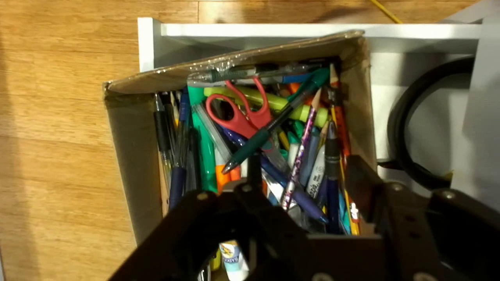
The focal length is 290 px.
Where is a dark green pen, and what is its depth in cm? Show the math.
Pixel: (320, 75)
Opposite edges: (226, 173), (327, 69)
Size in the image = √((327 - 226)² + (173 - 69)²) = 145 px
True size ≈ 12.9 cm
Depth = focal length × true size / size in the image = 290 × 12.9 / 145 = 25.8 cm
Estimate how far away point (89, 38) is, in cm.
87.6
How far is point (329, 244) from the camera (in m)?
0.092
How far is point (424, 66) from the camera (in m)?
0.342
